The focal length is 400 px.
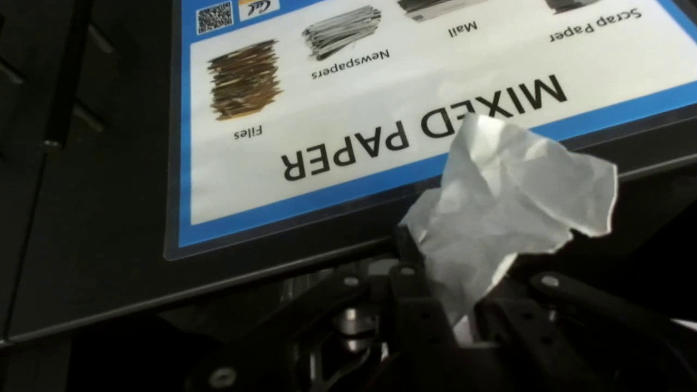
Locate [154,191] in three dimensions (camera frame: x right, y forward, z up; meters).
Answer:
(-0.110, 0.224, 0.004)

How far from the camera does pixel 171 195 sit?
8.69 inches

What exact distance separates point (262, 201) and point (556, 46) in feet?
0.573

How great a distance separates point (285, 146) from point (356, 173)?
45 millimetres

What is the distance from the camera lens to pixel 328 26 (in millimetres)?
256

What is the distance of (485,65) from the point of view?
215mm

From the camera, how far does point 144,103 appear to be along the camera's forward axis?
0.851 feet

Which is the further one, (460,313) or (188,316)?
(188,316)

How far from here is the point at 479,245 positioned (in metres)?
0.132

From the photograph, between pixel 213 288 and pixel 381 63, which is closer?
pixel 213 288

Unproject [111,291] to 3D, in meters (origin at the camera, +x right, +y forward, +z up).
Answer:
(-0.121, 0.203, -0.047)

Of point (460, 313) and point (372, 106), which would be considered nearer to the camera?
point (460, 313)

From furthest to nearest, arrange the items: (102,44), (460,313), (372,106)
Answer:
1. (102,44)
2. (372,106)
3. (460,313)

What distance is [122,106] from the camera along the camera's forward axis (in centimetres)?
26.2

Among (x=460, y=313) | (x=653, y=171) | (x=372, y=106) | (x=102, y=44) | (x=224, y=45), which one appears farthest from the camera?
(x=102, y=44)

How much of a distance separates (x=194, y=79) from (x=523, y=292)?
0.233 metres

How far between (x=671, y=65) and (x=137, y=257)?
0.282 meters

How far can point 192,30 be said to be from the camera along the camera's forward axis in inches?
11.20

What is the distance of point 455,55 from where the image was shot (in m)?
0.222

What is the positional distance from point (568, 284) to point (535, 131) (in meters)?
0.094

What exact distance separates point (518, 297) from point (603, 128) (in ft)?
0.389

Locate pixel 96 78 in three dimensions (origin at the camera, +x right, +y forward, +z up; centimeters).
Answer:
(-18.0, 28.2, 8.5)

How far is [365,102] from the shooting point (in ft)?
0.724
